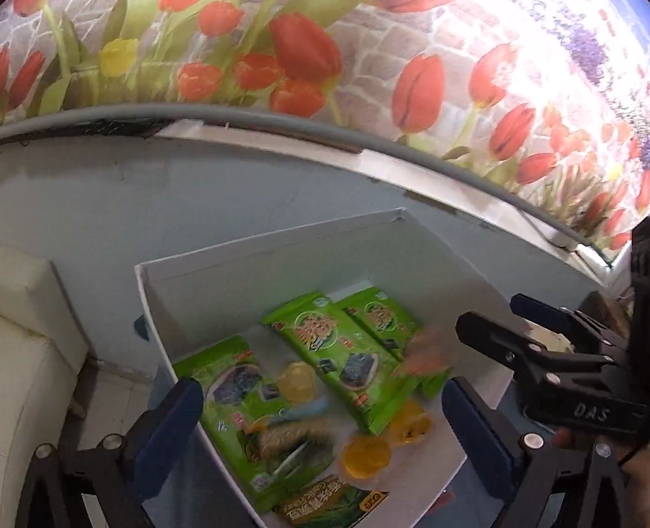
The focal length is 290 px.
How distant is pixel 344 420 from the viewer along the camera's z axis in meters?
0.232

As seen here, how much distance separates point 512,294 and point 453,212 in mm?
250

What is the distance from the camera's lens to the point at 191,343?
23.3 cm

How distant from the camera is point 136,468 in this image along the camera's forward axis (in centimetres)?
5.0

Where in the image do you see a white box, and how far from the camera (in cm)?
[255, 271], 23.1 cm

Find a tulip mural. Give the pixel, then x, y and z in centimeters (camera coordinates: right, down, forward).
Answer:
(307, 49), at (-1.7, -21.3, 22.9)

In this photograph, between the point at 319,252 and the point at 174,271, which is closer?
the point at 174,271

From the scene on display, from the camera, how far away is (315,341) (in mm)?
259

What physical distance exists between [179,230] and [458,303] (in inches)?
15.14

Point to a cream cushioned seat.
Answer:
(0, 346)

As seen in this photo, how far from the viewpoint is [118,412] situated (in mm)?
605

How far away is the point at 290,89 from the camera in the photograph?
0.257 m

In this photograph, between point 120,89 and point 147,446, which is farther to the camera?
point 120,89

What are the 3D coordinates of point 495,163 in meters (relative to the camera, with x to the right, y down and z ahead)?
(0.231, -0.144, 0.332)

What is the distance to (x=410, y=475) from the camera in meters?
0.172

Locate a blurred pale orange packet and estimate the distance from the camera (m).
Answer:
(425,356), 0.292 m

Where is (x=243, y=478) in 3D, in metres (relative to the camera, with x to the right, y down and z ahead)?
(-0.060, 0.153, 0.162)

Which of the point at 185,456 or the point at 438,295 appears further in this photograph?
the point at 438,295

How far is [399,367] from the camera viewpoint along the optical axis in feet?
0.860

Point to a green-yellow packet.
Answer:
(330,511)

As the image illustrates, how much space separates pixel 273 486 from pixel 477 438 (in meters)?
0.164

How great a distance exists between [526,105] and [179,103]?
1.336 ft
